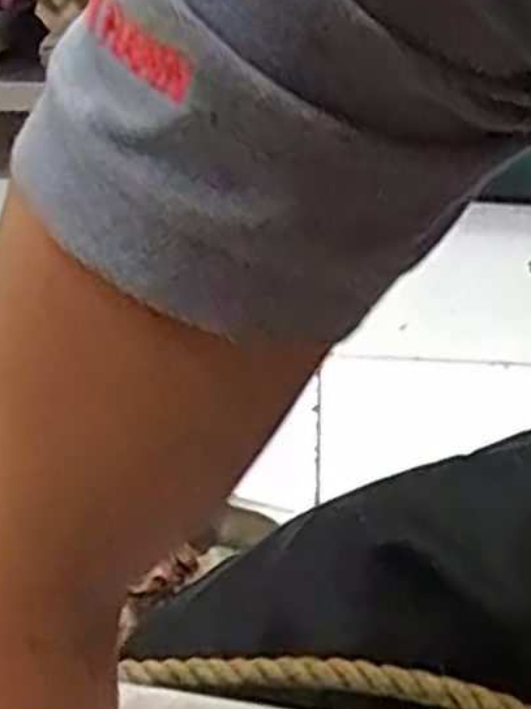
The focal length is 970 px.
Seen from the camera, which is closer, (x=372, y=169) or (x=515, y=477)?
(x=372, y=169)

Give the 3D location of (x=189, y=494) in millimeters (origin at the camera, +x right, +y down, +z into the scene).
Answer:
(-19, 35, 244)

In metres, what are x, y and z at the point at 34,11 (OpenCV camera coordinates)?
(-0.277, -0.412, 1.134)

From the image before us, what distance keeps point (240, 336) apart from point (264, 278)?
0.017 metres

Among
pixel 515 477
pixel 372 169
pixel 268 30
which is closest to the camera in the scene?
pixel 268 30

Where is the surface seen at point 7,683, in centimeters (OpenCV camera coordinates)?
(-6.9, 8.8, 26.2)

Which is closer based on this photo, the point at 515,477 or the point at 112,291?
the point at 112,291

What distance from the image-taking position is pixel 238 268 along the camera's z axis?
0.201 meters

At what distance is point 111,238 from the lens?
0.675 feet

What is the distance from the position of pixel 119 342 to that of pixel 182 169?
46 millimetres

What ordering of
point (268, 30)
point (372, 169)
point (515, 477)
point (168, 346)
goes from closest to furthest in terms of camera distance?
point (268, 30) → point (372, 169) → point (168, 346) → point (515, 477)

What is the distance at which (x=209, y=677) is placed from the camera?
1.281 ft

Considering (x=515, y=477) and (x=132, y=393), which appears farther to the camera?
(x=515, y=477)

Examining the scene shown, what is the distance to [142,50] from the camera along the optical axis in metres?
0.184

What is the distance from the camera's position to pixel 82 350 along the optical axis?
0.722 ft

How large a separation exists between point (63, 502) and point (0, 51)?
3.494 ft

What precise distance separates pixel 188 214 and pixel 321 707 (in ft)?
0.764

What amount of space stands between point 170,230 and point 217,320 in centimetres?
2.4

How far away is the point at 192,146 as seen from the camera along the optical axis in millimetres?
187

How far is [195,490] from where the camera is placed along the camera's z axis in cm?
24.4

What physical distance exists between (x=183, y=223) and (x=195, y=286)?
15mm

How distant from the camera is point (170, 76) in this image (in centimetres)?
18.2

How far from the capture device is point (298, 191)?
19.0cm
